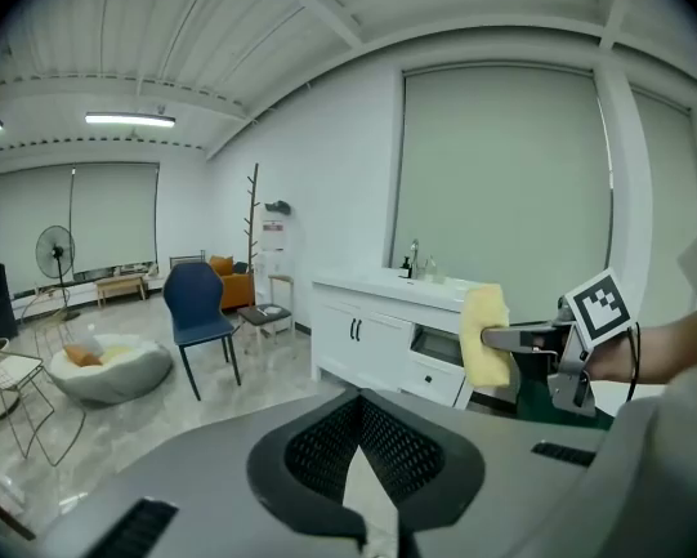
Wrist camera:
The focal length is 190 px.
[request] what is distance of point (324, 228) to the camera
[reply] 175.9 cm
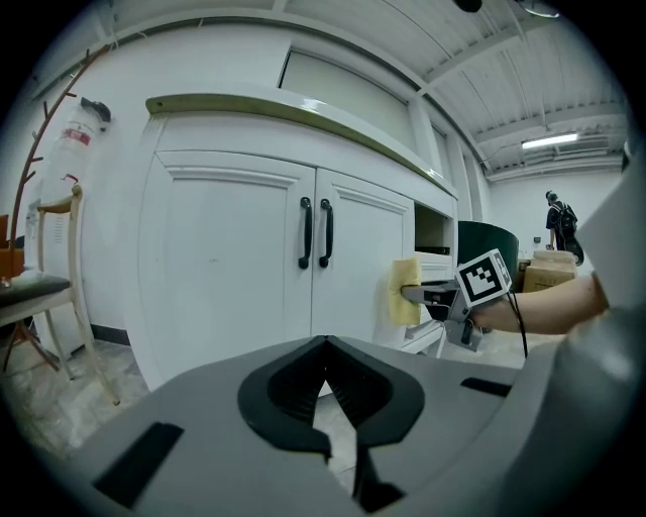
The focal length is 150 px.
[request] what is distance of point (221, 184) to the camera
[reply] 20.0 cm
